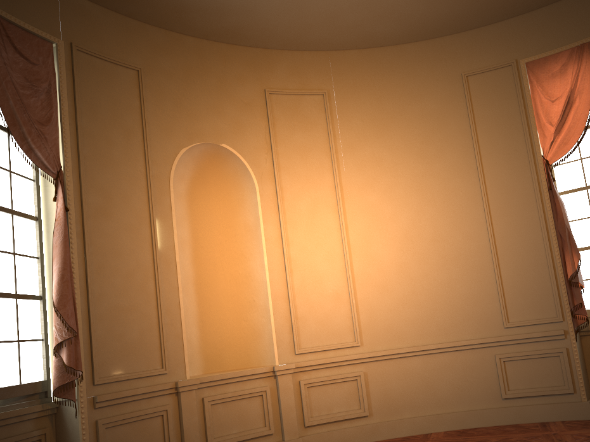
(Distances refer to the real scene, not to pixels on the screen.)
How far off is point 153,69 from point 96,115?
873 mm

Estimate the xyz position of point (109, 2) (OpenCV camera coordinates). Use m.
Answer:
(-1.64, -1.93, 5.18)

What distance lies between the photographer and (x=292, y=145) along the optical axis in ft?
20.0

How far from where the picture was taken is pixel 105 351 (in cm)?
444

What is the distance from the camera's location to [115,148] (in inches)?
196

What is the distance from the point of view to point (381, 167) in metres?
6.20

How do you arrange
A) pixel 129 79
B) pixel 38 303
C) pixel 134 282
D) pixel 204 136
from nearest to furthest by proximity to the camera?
1. pixel 38 303
2. pixel 134 282
3. pixel 129 79
4. pixel 204 136

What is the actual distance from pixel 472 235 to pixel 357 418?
2.27m

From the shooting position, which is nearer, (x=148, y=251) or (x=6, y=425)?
(x=6, y=425)

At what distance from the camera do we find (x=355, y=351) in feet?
18.8

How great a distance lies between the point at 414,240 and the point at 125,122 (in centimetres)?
314

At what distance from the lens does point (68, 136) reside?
4617mm

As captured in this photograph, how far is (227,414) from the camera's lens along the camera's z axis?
510 centimetres

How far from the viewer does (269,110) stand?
239 inches

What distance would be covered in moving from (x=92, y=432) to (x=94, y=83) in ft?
9.44

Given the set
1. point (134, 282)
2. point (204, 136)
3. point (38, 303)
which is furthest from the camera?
point (204, 136)

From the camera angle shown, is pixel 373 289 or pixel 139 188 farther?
pixel 373 289

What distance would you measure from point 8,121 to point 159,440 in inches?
108

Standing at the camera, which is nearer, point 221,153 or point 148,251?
point 148,251

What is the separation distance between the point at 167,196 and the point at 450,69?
3.43 m

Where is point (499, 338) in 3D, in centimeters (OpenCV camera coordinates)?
(210, 121, 567)

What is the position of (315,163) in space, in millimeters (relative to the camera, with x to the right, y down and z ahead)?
(228, -617, 6113)

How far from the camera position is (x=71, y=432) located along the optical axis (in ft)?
13.8
